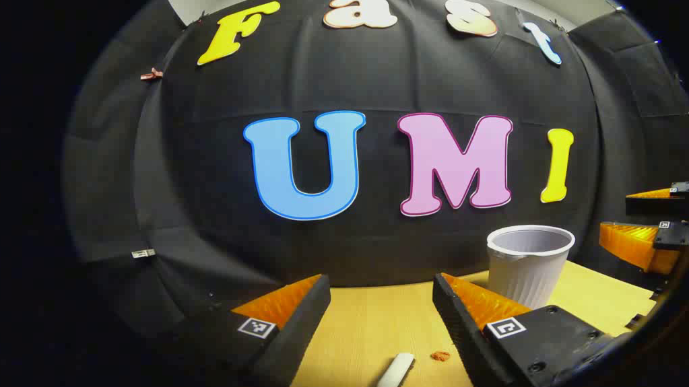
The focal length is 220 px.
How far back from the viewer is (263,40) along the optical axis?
38.3 centimetres

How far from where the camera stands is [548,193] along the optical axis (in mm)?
408

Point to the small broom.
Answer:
(391, 375)

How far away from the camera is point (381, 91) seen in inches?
15.76

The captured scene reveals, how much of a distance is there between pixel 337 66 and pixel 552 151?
0.630 meters

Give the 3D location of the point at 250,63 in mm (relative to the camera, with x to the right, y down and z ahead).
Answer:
(-245, -347, 399)

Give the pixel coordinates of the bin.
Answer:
[529, 264]

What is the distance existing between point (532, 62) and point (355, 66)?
0.542 metres

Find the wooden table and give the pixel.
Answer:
[364,331]

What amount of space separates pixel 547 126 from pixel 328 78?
60.4cm

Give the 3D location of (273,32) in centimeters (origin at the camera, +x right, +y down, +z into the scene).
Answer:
(-20.4, -44.9, 37.7)

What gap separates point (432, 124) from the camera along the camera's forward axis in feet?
1.333

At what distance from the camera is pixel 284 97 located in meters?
0.414

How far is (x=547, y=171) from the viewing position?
0.397 metres

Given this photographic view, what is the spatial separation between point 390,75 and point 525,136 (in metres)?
0.391

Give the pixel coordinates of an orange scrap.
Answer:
(440,355)

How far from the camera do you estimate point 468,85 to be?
0.379 meters

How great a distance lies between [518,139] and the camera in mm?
398
